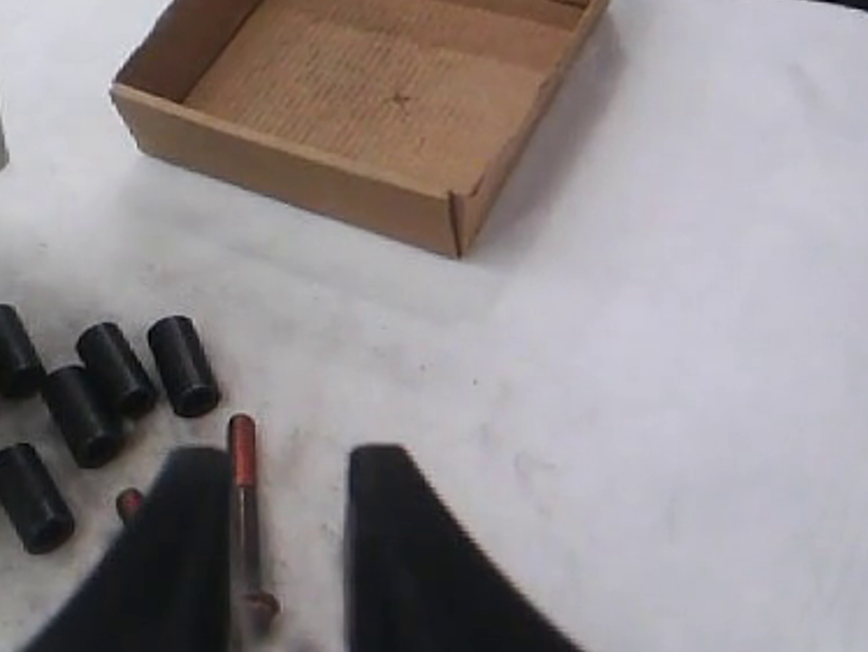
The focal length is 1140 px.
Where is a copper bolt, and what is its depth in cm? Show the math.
Location: (258, 602)
Opposite edges: (237, 416), (265, 630)
Size in the image = sqrt((265 - 237)**2 + (630 - 416)**2) = 216 px
Physical size ~ 7.0 cm
Depth = focal length * physical size / size in the image = 1140 * 7.0 / 216 = 36.9 cm
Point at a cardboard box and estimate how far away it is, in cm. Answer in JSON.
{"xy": [358, 66], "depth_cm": 49.4}
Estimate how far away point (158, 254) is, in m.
0.45
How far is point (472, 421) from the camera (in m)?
0.38
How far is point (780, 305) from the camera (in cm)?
38.9
